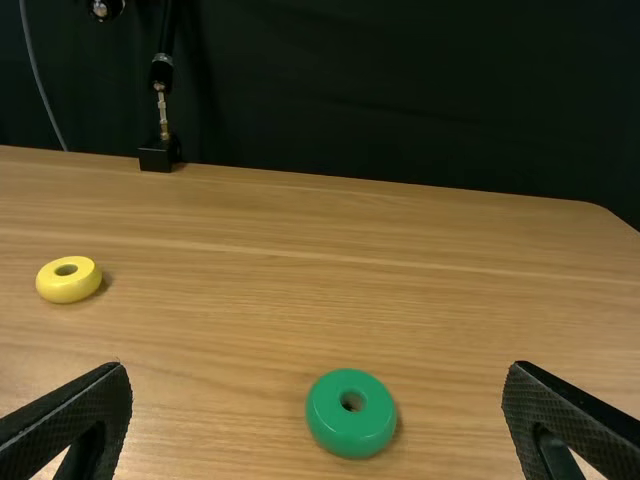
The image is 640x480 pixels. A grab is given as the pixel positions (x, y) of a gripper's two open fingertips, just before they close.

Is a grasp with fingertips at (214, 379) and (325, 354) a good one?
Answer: No

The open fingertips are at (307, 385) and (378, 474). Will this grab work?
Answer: Yes

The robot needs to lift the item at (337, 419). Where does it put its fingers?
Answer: [[291, 401], [410, 437]]

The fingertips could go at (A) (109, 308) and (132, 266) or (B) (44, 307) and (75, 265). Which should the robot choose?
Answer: B

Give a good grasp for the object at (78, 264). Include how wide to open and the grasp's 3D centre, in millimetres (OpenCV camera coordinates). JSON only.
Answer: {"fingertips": [[24, 298], [115, 274]], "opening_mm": 70, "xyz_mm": [-210, 38, 335]}

